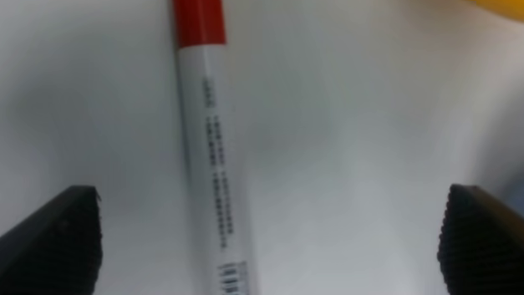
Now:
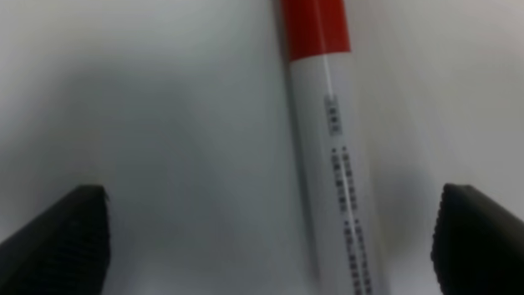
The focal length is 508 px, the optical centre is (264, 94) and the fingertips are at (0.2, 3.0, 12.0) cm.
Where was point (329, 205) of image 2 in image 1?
[202, 161]
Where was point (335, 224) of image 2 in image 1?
[206, 175]
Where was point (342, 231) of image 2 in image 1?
[211, 181]
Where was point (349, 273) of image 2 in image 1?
[215, 212]
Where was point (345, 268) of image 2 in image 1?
[212, 208]
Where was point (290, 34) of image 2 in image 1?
[179, 27]
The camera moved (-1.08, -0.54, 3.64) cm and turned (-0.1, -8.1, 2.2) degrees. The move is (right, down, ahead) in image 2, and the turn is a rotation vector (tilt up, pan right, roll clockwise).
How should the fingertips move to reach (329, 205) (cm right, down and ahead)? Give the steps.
In image 1: (202, 161)
Lens distortion: small
With the camera's turn undone = (202, 161) rotated by (0.1, 8.1, -2.2) degrees = (277, 161)
Disparity in x = 277 - 329 = -52 px
Pixels from centre = 277 - 264 = 13 px
Depth = (focal length · move right - pixels from centre · move ahead) / disparity = (508 · (-1.08) - 13 · 3.64) / (-52) = (-548.64 - 47.32) / (-52) = -595.96 / (-52) = 11.5 cm
Right of the camera = (x - centre x) · depth / focal length = (329 - 264) · 11.5 / 508 = 1.5 cm
Down from the camera = (y - centre y) · depth / focal length = (205 - 94) · 11.5 / 508 = 2.5 cm
From the fingertips = (right, down, depth) - fingertips = (1.5, 2.5, 11.5) - (0.2, 3.0, 12.0) = (1.3, -0.5, -0.5) cm
Is that point where the fingertips would close? yes
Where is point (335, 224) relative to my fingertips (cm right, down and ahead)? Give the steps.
In image 1: (206, 175)
Lens distortion: small
With the camera's turn undone = (206, 175) rotated by (0.1, 8.1, -2.2) degrees = (281, 174)
Disparity in x = 281 - 335 = -54 px
Pixels from centre = 281 - 264 = 17 px
Depth = (focal length · move right - pixels from centre · move ahead) / disparity = (508 · (-1.08) - 17 · 3.64) / (-54) = (-548.64 - 61.88) / (-54) = -610.52 / (-54) = 11.3 cm
Right of the camera = (x - centre x) · depth / focal length = (335 - 264) · 11.3 / 508 = 1.6 cm
Down from the camera = (y - centre y) · depth / focal length = (224 - 94) · 11.3 / 508 = 2.9 cm
From the fingertips = (right, down, depth) - fingertips = (1.6, 2.9, 11.3) - (0.2, 3.0, 12.0) = (1.4, -0.1, -0.7) cm
Is that point where the fingertips would close? yes
